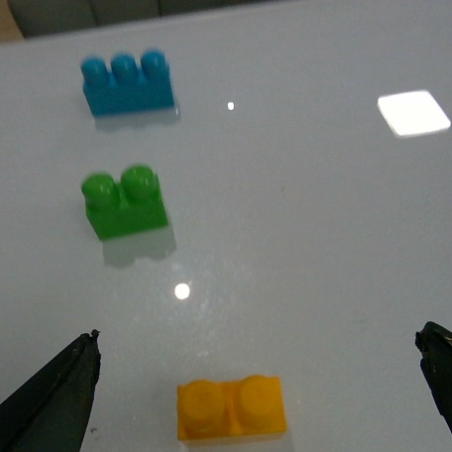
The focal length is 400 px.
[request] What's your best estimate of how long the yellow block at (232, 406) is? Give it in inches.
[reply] 2.3
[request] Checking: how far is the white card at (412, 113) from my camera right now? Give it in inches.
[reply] 16.7
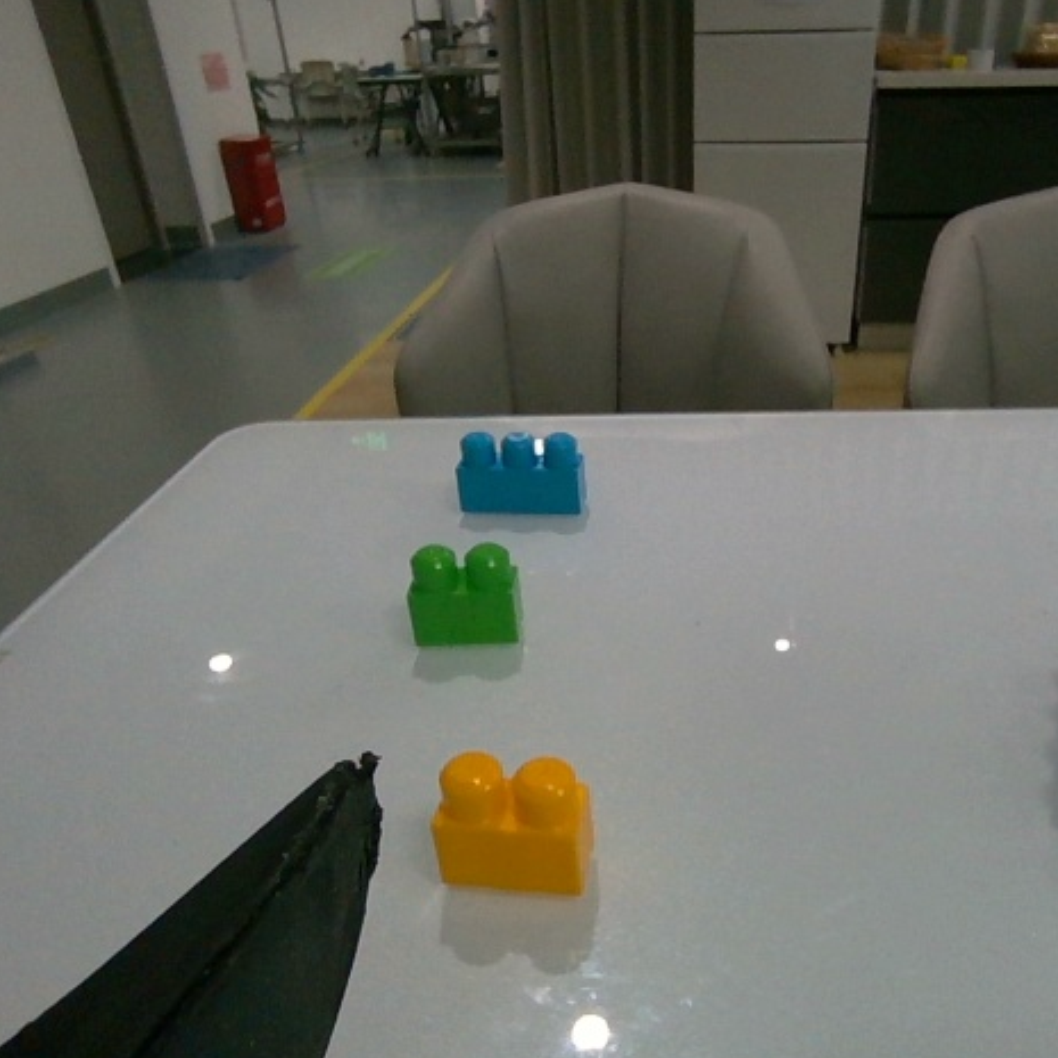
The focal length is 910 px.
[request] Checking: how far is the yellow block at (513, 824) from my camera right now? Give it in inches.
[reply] 14.8
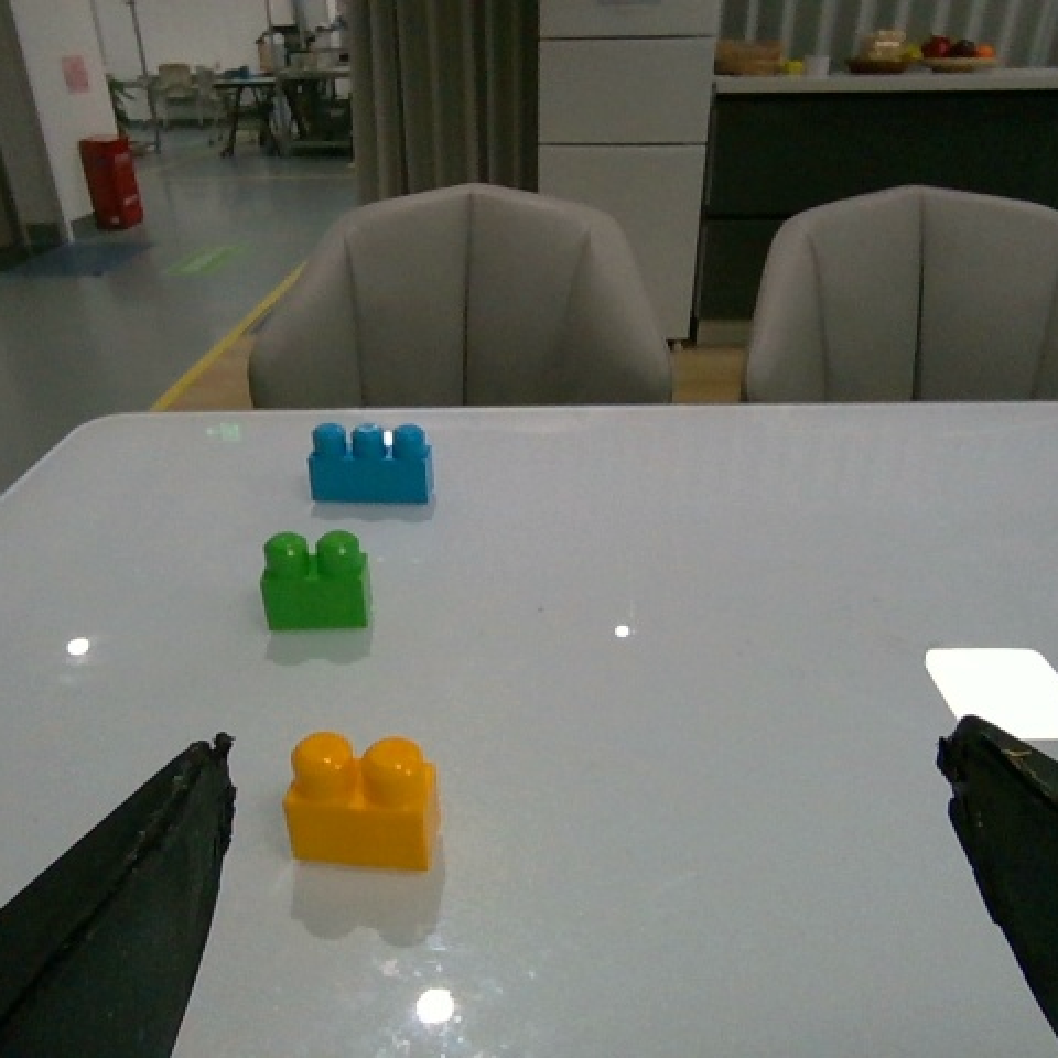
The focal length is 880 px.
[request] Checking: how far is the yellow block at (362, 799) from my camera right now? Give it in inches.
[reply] 14.9
